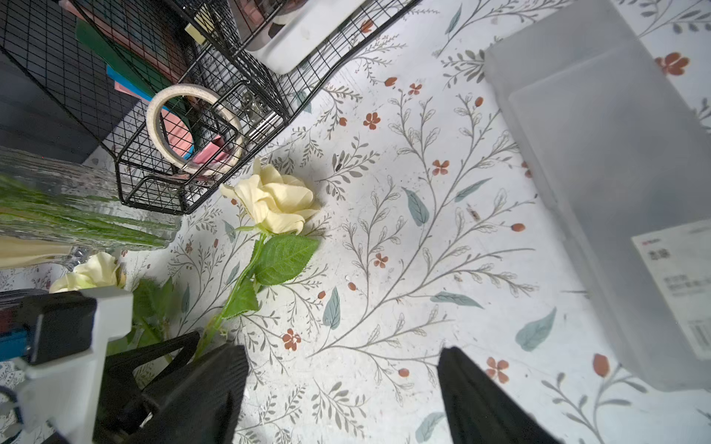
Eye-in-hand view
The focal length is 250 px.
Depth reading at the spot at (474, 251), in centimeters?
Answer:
18.6 cm.
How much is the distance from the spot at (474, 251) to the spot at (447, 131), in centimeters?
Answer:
9.6 cm.
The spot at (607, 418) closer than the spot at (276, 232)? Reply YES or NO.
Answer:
YES.
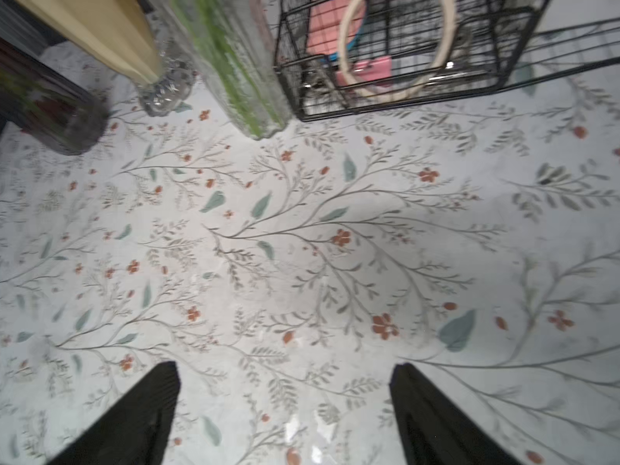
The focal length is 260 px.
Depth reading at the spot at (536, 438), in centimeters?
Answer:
17.6 cm.
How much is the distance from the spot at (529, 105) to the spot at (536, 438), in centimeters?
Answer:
23.0 cm.
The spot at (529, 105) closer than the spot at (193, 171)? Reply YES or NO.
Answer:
YES.
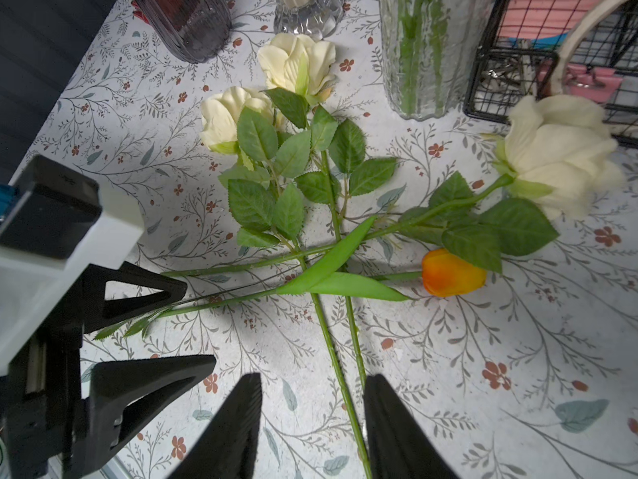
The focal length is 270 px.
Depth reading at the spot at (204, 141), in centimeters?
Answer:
29.5 cm.
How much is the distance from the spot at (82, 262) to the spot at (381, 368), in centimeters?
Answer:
21.4 cm.
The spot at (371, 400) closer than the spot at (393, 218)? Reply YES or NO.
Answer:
YES.
